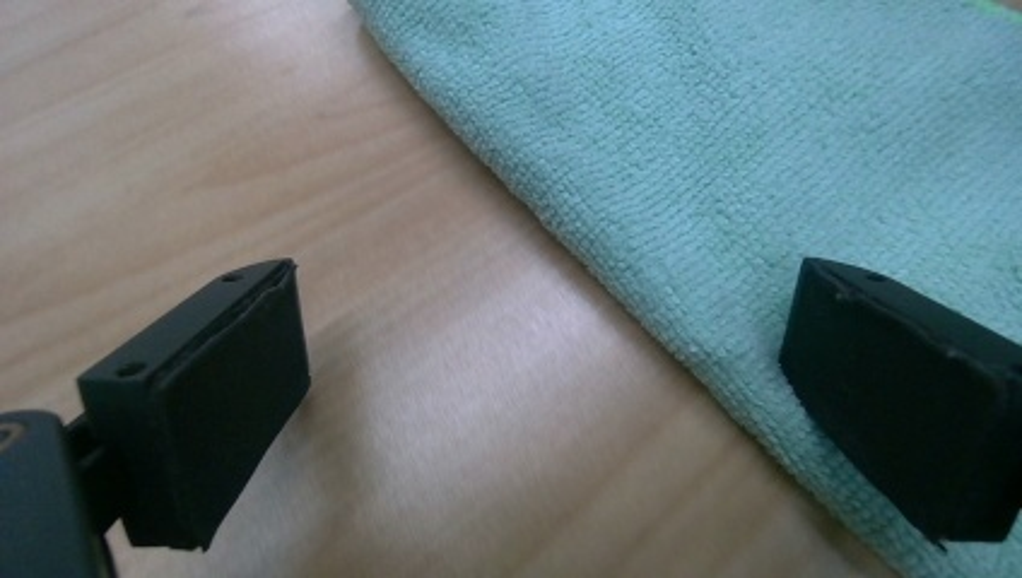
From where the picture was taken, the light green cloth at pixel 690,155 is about 11.5cm away.
